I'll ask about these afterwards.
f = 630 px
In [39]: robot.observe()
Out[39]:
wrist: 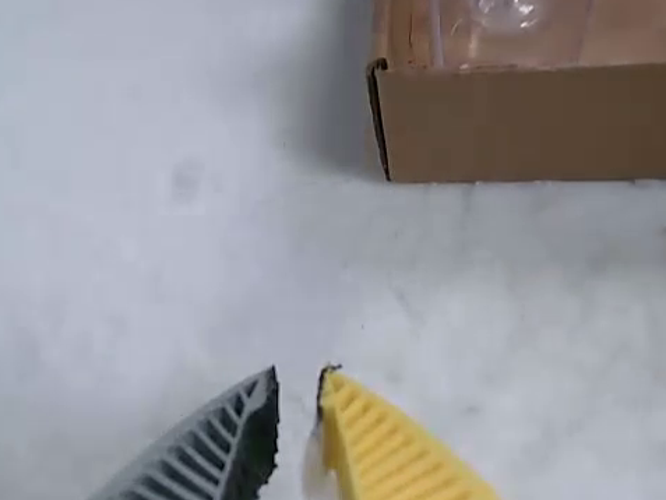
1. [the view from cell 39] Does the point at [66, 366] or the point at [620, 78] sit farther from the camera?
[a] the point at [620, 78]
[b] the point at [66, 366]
b
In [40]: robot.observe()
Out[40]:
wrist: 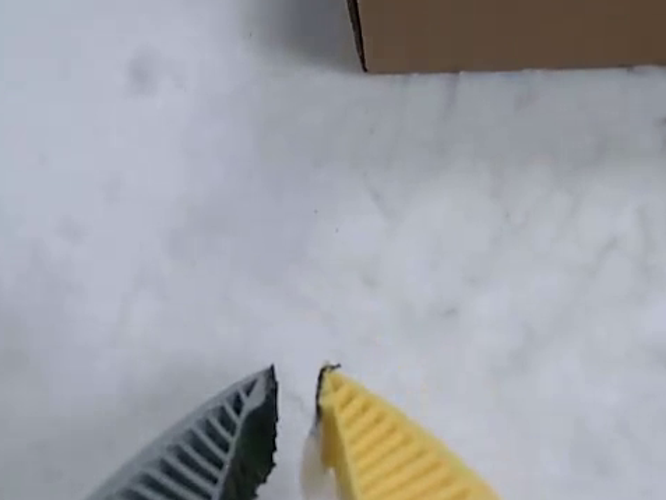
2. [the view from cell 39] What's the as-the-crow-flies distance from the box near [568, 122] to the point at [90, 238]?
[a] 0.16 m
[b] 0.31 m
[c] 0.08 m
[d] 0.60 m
a
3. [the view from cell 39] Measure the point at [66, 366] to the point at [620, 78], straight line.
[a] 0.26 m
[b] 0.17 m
b
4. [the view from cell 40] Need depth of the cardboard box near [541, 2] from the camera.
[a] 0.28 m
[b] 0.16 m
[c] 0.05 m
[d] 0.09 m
b
